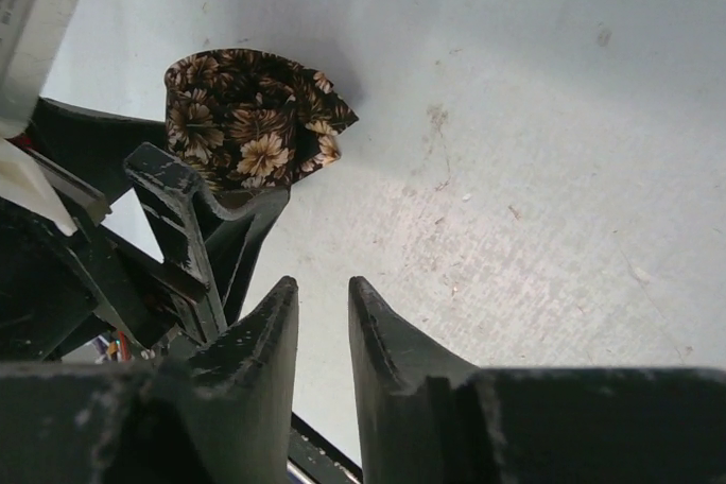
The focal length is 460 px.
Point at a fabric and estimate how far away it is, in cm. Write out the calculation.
Location: (258, 115)
Edge pixels: (166, 124), (350, 109)
Size in pixels = sqrt((350 - 166)^2 + (124 - 109)^2) = 185 px
True size: about 8.9 cm
Depth = focal length * true size / size in pixels = 460 * 8.9 / 185 = 22.1 cm
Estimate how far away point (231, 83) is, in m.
0.239
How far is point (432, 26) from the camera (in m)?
0.199
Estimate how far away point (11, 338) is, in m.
0.140
